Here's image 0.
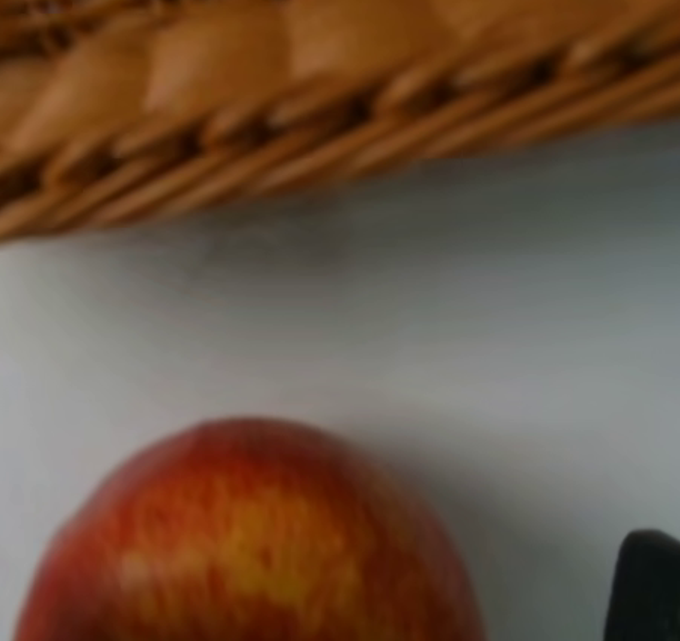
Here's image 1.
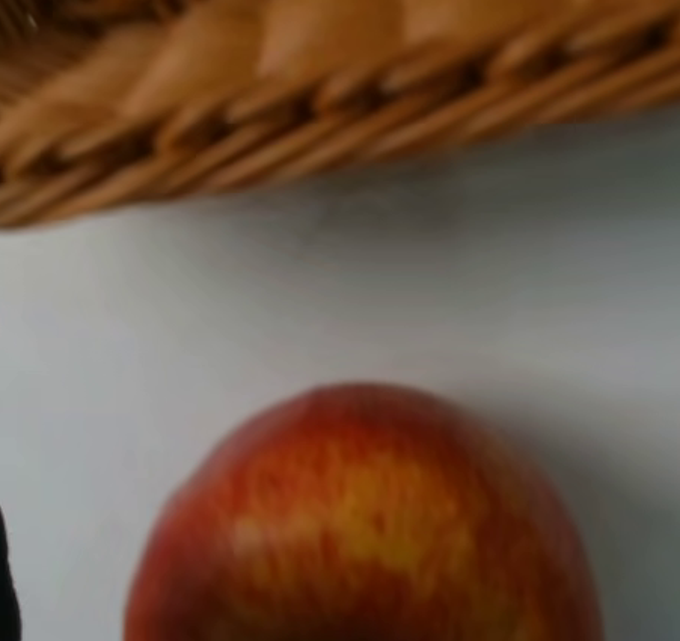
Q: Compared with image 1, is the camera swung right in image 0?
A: yes
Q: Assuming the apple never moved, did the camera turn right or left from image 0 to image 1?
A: left
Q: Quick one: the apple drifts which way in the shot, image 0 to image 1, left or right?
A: right
